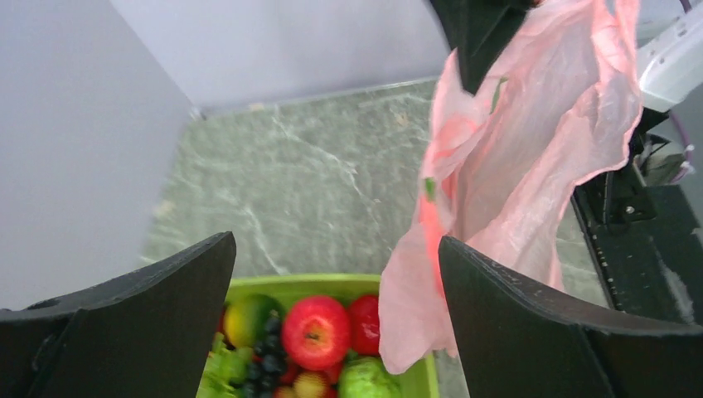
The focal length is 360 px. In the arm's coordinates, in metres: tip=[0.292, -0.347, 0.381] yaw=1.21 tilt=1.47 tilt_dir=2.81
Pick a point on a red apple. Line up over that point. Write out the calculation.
Red apple: at (316, 335)
Spot straight below the gripper: (393, 322)
Error right in the image ≈ -0.102 m
Error up in the image ≈ 0.020 m (as if seen from straight overhead; perspective puts the point's pixel below the landing spot)
Image right, in the arm's axes = (cos(yaw), sin(yaw)) = (cos(1.21), sin(1.21)) = (0.353, 0.936)
Image up, in the arm's axes = (-sin(yaw), cos(yaw)) = (-0.936, 0.353)
Move = error right × image right + error up × image up = -0.102 × (0.353, 0.936) + 0.020 × (-0.936, 0.353) = (-0.055, -0.088) m
Target = tip + move = (0.292, -0.347) + (-0.055, -0.088) = (0.237, -0.435) m
Length of the move = √((-0.055)² + (-0.088)²) = 0.104 m
Lined up already (within 0.02 m)? 0.104 ≥ 0.02, so no
